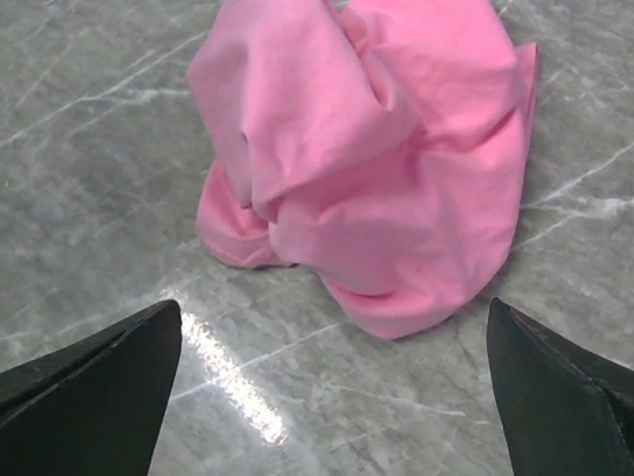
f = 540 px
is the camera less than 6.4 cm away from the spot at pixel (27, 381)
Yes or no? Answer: no
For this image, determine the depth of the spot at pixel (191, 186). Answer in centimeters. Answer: 44
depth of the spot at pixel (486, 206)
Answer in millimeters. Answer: 335
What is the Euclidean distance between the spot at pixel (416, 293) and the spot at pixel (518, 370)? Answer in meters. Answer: 0.21
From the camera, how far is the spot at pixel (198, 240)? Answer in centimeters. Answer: 42
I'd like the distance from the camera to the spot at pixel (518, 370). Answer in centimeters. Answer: 12
